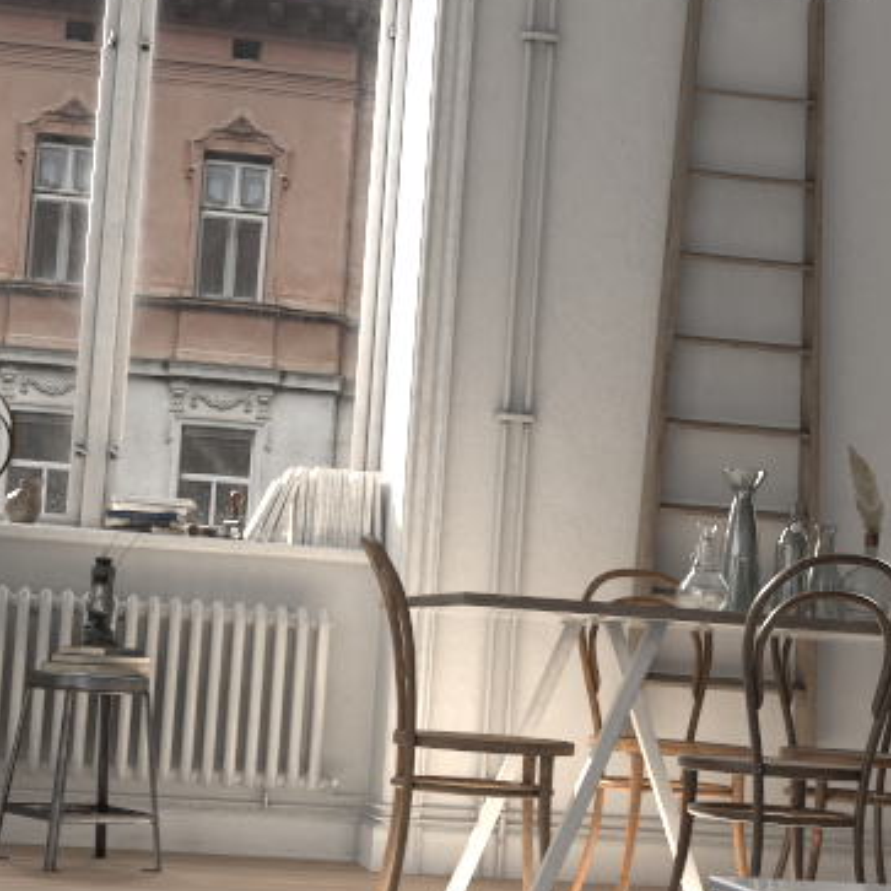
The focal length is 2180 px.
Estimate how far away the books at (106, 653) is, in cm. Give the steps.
Endpoints: (52, 656), (148, 656)
Real size ≈ 26.9 cm
Apparent size = 148 − 52 = 96 px
Distance = focal length × real size ÷ apparent size = 2180 × 26.9 ÷ 96 = 610.9 cm
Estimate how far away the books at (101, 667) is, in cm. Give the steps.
Endpoints: (40, 664), (152, 667)
Real size ≈ 31.1 cm
Apparent size = √((152 − 40)² + (667 − 664)²) = 112 px
Distance = focal length × real size ÷ apparent size = 2180 × 31.1 ÷ 112 = 605.3 cm
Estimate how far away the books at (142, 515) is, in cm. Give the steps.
Endpoints: (104, 515), (188, 515)
Real size ≈ 25.6 cm
Apparent size = 188 − 104 = 84 px
Distance = focal length × real size ÷ apparent size = 2180 × 25.6 ÷ 84 = 664.4 cm
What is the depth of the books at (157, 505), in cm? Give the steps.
Endpoints: (108, 502), (196, 506)
Real size ≈ 27.0 cm
Apparent size = √((196 − 108)² + (506 − 502)²) = 88 px
Distance = focal length × real size ÷ apparent size = 2180 × 27.0 ÷ 88 = 668.9 cm
